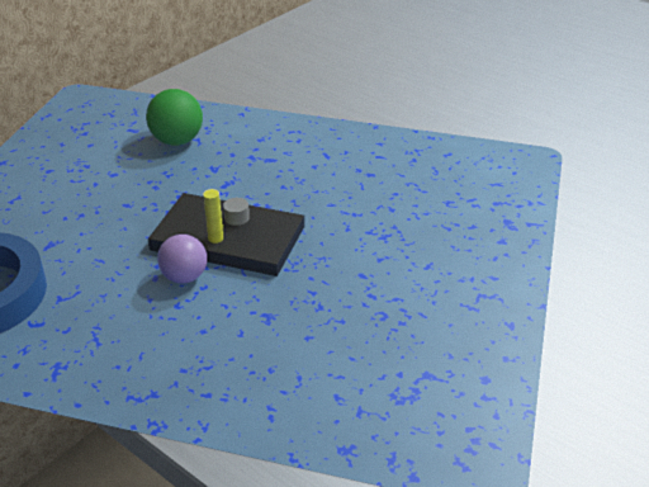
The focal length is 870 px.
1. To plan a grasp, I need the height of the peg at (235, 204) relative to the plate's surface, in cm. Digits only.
1.4
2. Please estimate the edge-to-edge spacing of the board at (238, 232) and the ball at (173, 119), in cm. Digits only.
8.4
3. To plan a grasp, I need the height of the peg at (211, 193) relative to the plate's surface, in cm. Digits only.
4.6
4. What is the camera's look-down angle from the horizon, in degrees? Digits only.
38
